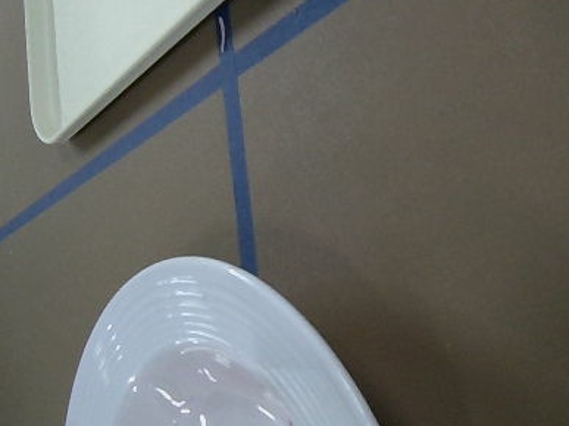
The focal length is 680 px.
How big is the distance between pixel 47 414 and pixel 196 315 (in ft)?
0.829

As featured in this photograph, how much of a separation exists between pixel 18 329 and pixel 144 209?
0.684 feet

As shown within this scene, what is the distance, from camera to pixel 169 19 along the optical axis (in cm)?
30.8

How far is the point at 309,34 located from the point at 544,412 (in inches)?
5.62

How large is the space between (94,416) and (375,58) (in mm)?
187

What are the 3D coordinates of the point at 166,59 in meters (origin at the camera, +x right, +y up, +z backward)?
(-0.054, 0.070, -0.315)

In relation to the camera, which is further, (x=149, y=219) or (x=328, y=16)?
(x=149, y=219)

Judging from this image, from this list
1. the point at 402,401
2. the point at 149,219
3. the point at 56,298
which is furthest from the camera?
the point at 56,298

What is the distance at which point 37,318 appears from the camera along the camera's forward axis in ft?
1.460

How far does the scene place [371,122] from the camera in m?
0.211

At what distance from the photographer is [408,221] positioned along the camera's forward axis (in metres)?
0.197

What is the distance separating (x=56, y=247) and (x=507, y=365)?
320 millimetres

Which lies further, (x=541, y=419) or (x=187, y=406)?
(x=187, y=406)

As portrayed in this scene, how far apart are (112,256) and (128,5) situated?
12.7 cm

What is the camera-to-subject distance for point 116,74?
32.2cm

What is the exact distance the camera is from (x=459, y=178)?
183mm

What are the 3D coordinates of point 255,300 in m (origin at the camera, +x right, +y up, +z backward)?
(-0.008, -0.025, -0.195)

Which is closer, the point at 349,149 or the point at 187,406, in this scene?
the point at 349,149

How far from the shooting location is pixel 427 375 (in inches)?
7.43

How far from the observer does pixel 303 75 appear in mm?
237

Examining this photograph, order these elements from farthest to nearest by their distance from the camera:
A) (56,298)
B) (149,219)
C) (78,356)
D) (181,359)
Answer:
(56,298), (78,356), (149,219), (181,359)

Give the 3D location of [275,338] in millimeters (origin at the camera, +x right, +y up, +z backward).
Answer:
(-2, -35, -188)

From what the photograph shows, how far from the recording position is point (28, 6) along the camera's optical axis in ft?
1.422
